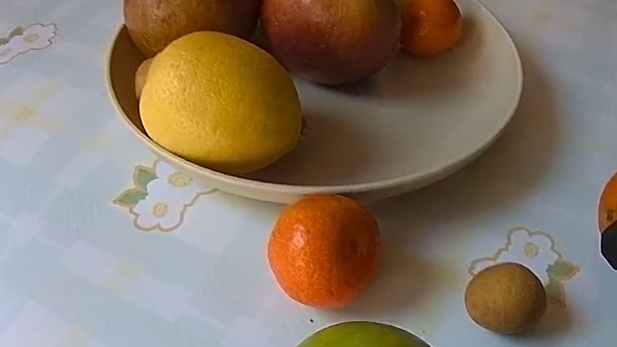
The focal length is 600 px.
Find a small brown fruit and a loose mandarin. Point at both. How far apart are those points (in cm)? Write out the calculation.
Small brown fruit: pixel (506, 298), depth ≈ 19.7 cm
Loose mandarin: pixel (325, 248), depth ≈ 19.1 cm
Offset in the image plane ≈ 6.2 cm
Depth offset = 19.7 - 19.1 = 0.6 cm
Straight-line distance = sqrt(offset in the image plane^2 + depth offset^2) = sqrt(6.2^2 + 0.6^2) = 6.2 cm
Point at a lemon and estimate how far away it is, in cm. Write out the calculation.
Location: (217, 102)
Edge pixels: (196, 163), (246, 40)
Span in pixels = sqrt((246 - 196)^2 + (163 - 40)^2) = 133 px
Actual span ≈ 5.0 cm
Distance = focal length * actual span / span in pixels = 600 * 5.0 / 133 = 22.6 cm
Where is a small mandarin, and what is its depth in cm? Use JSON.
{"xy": [432, 22], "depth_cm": 28.8}
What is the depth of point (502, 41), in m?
0.288
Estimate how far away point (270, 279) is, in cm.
21.8
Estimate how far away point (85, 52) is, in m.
0.295
